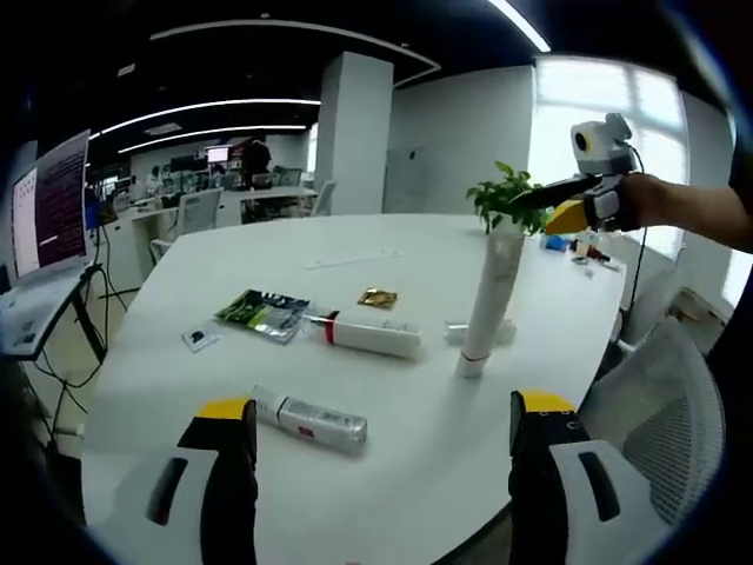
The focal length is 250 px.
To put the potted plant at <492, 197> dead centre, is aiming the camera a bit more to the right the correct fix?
yes
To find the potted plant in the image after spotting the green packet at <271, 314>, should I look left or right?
right
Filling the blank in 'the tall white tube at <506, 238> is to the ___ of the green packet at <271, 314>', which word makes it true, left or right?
right
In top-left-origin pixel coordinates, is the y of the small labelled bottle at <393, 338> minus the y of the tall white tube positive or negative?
positive
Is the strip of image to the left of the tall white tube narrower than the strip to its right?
no
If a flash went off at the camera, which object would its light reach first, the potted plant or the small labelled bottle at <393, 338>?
the small labelled bottle
